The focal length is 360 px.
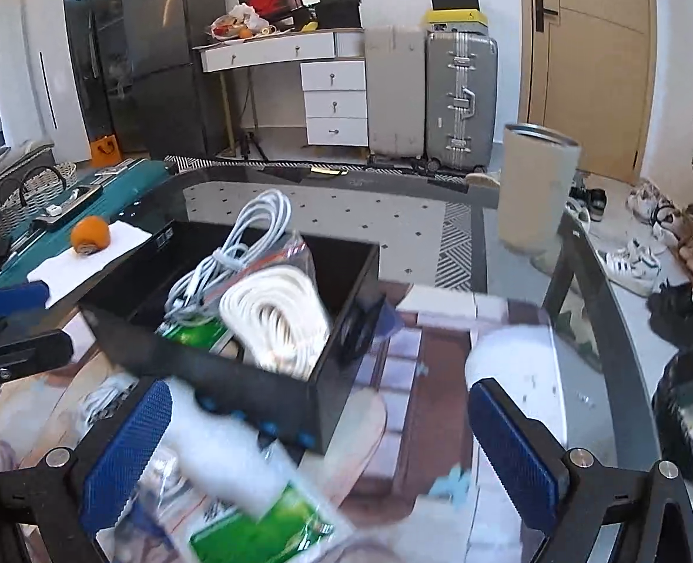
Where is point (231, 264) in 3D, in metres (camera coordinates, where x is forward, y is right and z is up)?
(0.240, -0.079, 0.012)

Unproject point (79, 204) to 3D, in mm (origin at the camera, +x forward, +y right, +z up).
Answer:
(530, -498, 146)

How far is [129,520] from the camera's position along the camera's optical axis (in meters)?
0.14

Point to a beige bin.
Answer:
(537, 192)

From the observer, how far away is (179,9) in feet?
4.86

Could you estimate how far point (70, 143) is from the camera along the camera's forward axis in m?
2.35

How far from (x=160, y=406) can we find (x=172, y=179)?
610 millimetres

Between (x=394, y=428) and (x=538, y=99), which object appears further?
(x=538, y=99)

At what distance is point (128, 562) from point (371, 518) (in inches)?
5.44

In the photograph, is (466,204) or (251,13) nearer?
(466,204)

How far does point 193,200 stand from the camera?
19.96 inches

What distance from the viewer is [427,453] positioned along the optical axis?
7.53 inches

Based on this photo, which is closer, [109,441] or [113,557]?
[109,441]

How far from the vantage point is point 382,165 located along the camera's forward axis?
70.52 inches

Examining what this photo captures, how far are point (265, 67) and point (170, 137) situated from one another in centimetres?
77.9

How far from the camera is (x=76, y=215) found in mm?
522

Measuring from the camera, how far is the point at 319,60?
63.05 inches

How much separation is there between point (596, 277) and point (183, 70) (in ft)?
7.39
